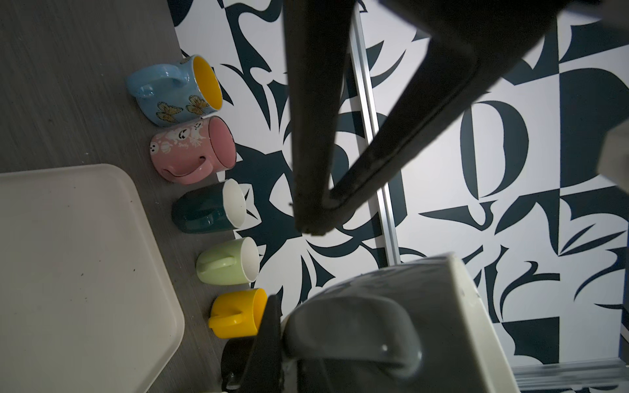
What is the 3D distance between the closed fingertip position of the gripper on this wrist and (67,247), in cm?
28.8

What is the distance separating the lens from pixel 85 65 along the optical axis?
29.7 centimetres

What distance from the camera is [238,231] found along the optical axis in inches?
25.30

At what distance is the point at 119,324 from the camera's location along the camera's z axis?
274 millimetres

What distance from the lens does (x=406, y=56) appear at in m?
0.498

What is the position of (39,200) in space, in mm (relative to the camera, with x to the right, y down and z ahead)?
(-264, 2, 223)

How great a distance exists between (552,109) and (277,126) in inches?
24.62

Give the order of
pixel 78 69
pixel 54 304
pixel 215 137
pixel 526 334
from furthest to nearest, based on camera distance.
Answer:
pixel 526 334 > pixel 215 137 > pixel 78 69 > pixel 54 304

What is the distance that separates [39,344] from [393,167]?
0.331m

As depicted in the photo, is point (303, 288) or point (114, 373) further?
point (303, 288)

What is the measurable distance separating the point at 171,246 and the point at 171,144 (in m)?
0.161

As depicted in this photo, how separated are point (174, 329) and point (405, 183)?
56.1 centimetres

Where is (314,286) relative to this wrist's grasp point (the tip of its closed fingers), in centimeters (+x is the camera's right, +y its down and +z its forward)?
(4.2, 19.5, 56.5)

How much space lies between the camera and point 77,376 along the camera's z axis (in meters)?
0.225

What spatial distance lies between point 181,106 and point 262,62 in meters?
0.270

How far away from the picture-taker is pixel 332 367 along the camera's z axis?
0.225 ft

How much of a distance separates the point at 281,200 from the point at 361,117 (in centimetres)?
28.8

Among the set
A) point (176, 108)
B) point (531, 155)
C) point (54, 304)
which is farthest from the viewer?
point (531, 155)

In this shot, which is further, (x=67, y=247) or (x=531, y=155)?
(x=531, y=155)

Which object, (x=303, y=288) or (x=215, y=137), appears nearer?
(x=215, y=137)

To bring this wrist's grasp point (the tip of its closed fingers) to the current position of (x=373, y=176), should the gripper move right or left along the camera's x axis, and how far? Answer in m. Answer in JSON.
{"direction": "right", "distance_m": 0.025}

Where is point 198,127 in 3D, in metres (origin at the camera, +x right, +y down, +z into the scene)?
(-0.162, -0.107, 0.352)

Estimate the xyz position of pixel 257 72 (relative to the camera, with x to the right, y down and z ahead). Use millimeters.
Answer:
(-108, -295, 548)

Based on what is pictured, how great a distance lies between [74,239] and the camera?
0.246 m

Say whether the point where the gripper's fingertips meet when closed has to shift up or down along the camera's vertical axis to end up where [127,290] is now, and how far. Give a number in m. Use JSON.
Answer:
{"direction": "down", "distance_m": 0.064}

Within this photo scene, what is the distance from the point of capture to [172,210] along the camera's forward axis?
15.55 inches

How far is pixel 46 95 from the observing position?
0.812 ft
